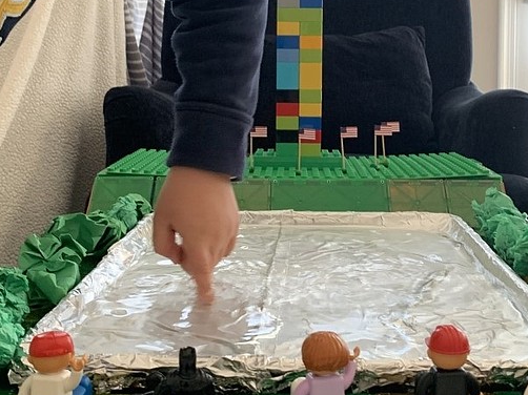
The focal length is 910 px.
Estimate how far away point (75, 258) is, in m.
0.888
